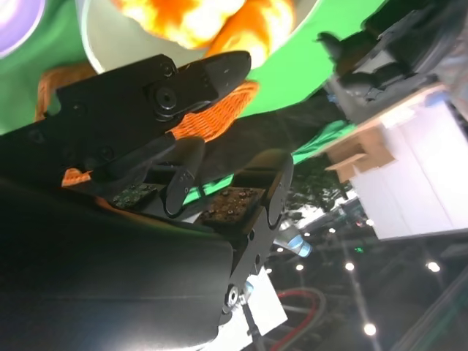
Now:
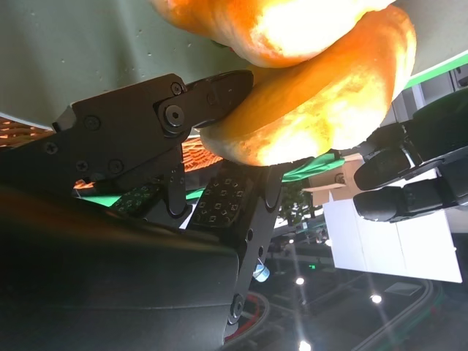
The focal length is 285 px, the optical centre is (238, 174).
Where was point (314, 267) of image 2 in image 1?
[360, 249]
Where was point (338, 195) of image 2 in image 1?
[363, 167]
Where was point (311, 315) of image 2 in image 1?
[369, 297]
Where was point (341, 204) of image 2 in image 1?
[369, 175]
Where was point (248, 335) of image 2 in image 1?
[309, 329]
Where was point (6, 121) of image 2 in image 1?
hidden
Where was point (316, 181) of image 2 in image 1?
[337, 158]
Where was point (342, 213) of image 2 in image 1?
[372, 184]
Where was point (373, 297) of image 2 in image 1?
[429, 266]
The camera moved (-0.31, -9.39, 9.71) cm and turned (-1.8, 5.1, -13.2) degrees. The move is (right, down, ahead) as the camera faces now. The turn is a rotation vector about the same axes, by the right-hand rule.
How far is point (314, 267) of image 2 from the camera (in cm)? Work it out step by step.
Match in image 1: (360, 249)
Lens distortion: small
Corrected for the turn = (360, 249) rotated by (1.8, -5.1, 13.2) degrees = (312, 259)
Parallax in y = 259 − 267 = -8 px, too small to triangulate
Depth ≈ 526.5 cm
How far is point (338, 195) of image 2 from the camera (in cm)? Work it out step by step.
Match in image 1: (363, 167)
Lens distortion: small
Corrected for the turn = (363, 167) rotated by (1.8, -5.1, 13.2) degrees = (333, 183)
Parallax in y = 183 − 195 = -12 px
Pixels from centre = 183 − 174 = 9 px
Depth = (focal length × move down − pixels from centre × move ahead) / parallax = (285 × (-9.39) − 9 × 9.71) / (-12) = (-2676.15 − 87.39) / (-12) = -2763.54 / (-12) = 230.3 cm
